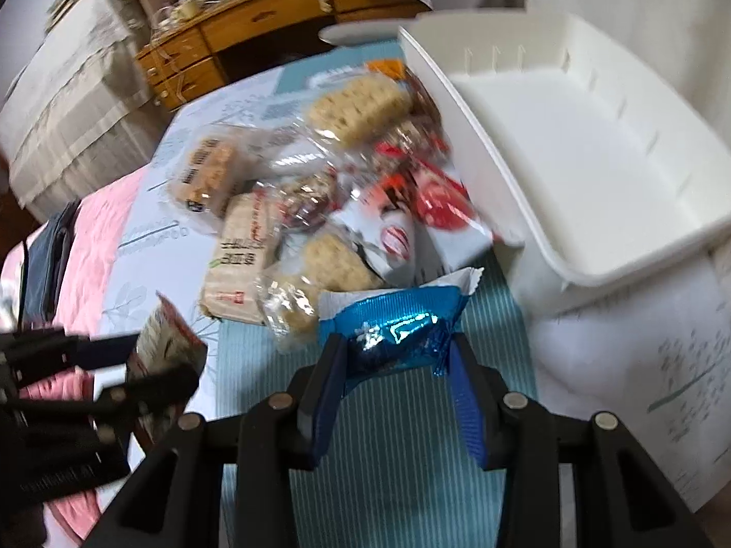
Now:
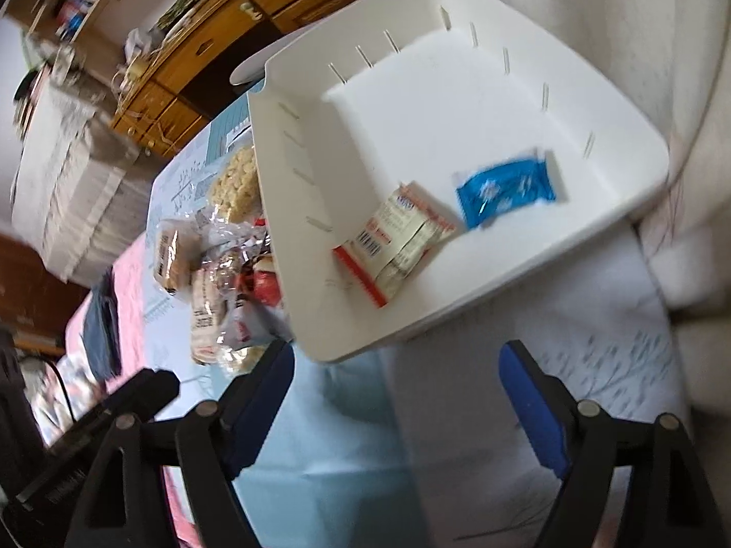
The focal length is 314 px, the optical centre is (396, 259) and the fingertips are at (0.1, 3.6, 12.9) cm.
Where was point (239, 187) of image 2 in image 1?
[363, 110]
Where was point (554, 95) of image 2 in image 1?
[661, 140]
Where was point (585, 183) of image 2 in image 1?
[674, 214]
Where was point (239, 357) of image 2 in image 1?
[310, 312]
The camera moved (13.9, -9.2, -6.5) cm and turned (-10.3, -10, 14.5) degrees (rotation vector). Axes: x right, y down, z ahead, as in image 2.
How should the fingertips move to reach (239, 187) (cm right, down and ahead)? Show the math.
Same point in image 1: (363, 110)
Lens distortion: large, but it mostly cancels out here
With the camera's turn undone = (363, 110) rotated by (10.3, 10, -14.5) degrees = (370, 45)
Disparity in y = 45 - 187 = -142 px
Pixels from centre = 45 - 259 = -214 px
Depth = (focal length * move down - pixels from centre * move ahead) / disparity = (314 * (-9.2) - (-214) * (-6.5)) / (-142) = (-2888.8 - 1391) / (-142) = -4279.8 / (-142) = 30.1 cm
Right of the camera ~ -16.8 cm
Down from the camera ~ -7.7 cm
Offset = (right, down, depth) - fingertips = (-16.8, -7.7, 30.1) - (0.1, 3.6, 12.9) = (-16.9, -11.3, 17.2) cm
If I closed now, would that point be between the fingertips? no
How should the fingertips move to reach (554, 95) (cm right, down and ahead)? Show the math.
Same point in image 1: (661, 140)
Lens distortion: too large to triangulate
Depth by eye ~ 21.2 cm
Right of the camera ~ 13.1 cm
Down from the camera ~ -13.7 cm
Offset = (right, down, depth) - fingertips = (13.1, -13.7, 21.2) - (0.1, 3.6, 12.9) = (13.0, -17.3, 8.3) cm
If I closed now, would that point be between the fingertips? no
